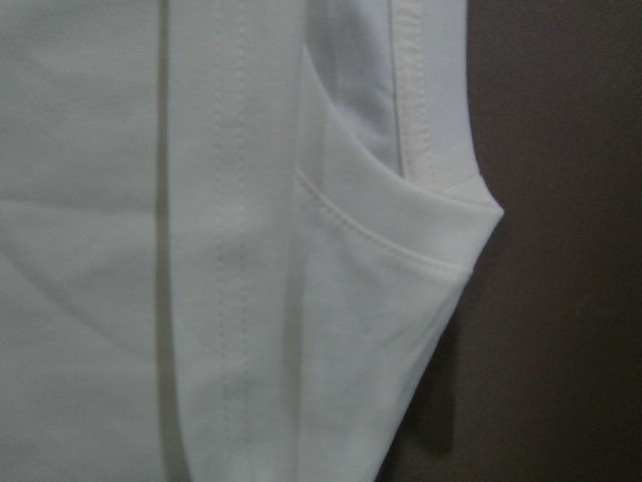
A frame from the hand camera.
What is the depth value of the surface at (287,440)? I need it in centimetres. Maybe 14.5 cm.
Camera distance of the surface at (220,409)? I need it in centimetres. About 13.6 cm from the camera.
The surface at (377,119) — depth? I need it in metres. It's 0.142 m away.
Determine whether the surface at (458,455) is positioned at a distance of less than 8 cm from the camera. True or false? False
